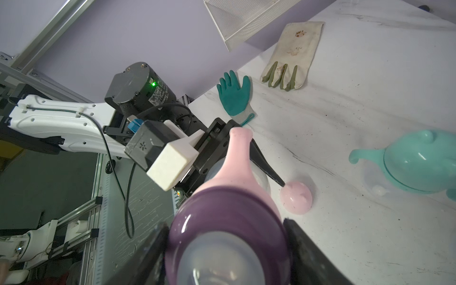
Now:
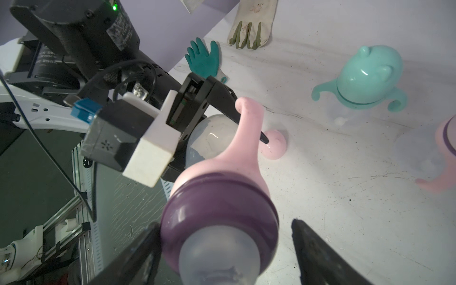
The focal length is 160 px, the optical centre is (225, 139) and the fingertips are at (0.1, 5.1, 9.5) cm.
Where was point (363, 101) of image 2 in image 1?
[417, 186]
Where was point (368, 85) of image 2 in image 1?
[428, 174]
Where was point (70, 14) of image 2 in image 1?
[128, 95]
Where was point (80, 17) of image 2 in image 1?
[132, 96]
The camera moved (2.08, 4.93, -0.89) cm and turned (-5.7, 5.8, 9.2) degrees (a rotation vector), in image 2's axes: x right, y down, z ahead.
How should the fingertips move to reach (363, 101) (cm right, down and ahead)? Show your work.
Match in image 1: (417, 186)
Lens distortion: small, but non-square pixels can throw off triangulation
Depth ~ 23.5 cm
Right of the camera ~ 20.4 cm
Down from the camera ~ -5.2 cm
Offset = (right, down, depth) - fingertips = (20.4, -5.2, 23.5) - (0.1, 5.1, 9.5) = (20.3, -10.3, 14.0) cm
Between the fingers? no
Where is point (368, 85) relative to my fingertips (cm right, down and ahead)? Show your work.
Match in image 1: (428, 174)
Lens distortion: small, but non-square pixels can throw off triangulation
Depth ~ 21.2 cm
Right of the camera ~ 19.1 cm
Down from the camera ~ -6.6 cm
Offset = (right, down, depth) - fingertips = (19.1, -6.6, 21.2) - (0.1, 5.1, 9.5) = (19.0, -11.7, 11.7) cm
Between the fingers? no
